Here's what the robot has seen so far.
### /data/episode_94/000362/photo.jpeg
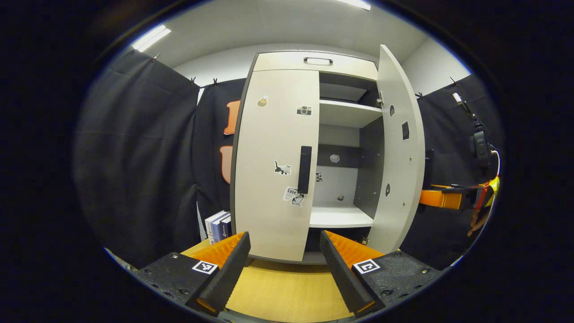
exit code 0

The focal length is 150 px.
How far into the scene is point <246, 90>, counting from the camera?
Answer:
Estimated at 17.4 inches.
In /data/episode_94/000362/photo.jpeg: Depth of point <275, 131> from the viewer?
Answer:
16.9 inches from the camera.
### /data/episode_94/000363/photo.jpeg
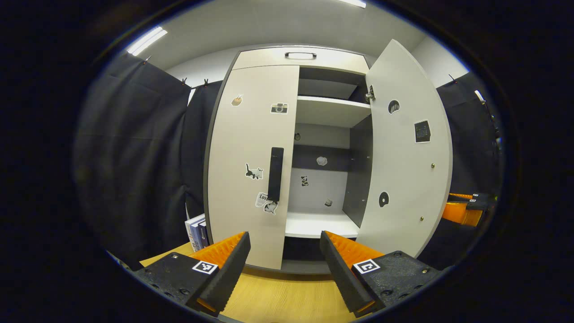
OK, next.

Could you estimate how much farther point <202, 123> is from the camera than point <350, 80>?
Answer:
Close to 20.8 inches.
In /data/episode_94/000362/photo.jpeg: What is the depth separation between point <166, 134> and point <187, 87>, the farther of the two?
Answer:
Approximately 4.3 inches.
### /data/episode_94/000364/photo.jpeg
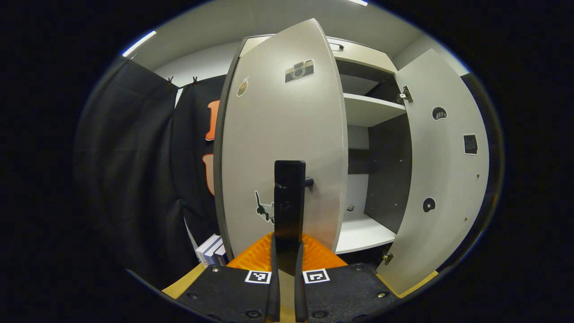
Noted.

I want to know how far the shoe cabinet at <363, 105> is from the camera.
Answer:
I'd estimate 12.6 inches.
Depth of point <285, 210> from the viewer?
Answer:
4.6 inches.
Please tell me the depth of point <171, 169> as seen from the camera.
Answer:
Close to 29.0 inches.
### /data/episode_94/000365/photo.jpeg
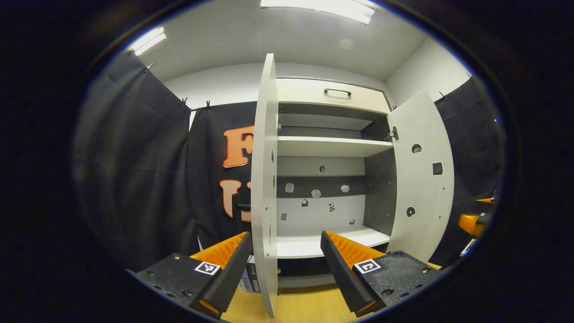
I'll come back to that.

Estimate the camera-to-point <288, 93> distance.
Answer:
The camera is 7.7 inches from point <288, 93>.
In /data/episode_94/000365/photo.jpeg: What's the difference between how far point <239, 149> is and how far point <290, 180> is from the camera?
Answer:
4.3 inches more distance.
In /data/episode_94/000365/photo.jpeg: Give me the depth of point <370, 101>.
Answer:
It's roughly 8.0 inches from the lens.
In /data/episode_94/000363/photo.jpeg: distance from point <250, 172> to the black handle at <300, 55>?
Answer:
Best guess: 19.4 inches.
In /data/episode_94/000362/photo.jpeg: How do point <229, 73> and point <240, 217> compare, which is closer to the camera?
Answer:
Pretty sure it's point <240, 217>.
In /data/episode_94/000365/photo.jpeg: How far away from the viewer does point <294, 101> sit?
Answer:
7.7 inches.
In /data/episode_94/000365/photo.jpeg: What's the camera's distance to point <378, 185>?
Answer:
Maybe 9.5 inches.
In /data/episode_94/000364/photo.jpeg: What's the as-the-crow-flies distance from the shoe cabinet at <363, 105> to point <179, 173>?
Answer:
Somewhere around 41.3 inches.
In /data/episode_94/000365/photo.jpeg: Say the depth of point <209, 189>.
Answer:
The camera is 15.4 inches from point <209, 189>.
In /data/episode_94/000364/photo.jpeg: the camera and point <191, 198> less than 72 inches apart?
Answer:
Yes.
